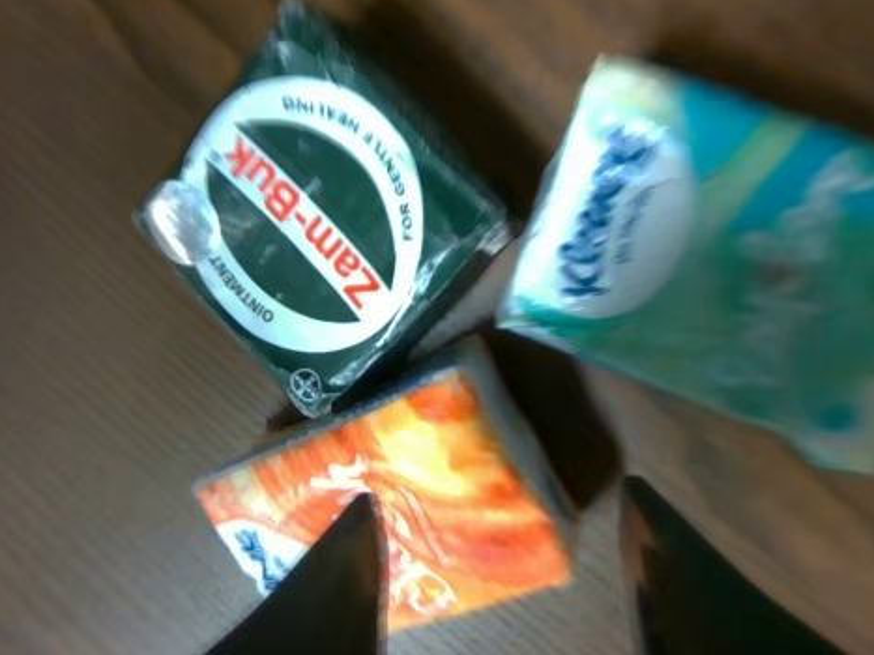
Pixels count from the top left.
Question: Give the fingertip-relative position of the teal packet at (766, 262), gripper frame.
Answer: right 46 millimeters; up 38 millimeters; forward 21 millimeters

